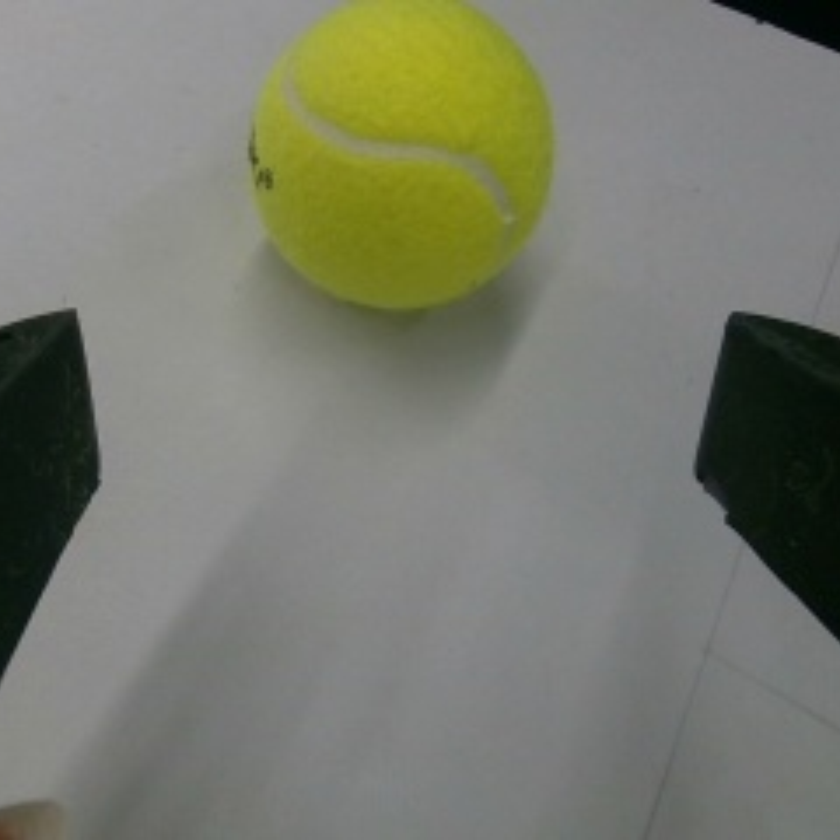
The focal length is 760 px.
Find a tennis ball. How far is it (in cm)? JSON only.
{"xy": [397, 152], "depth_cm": 13.9}
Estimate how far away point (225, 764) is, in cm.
13.0
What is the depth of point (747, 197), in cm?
23.1
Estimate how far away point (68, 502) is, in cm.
9.4
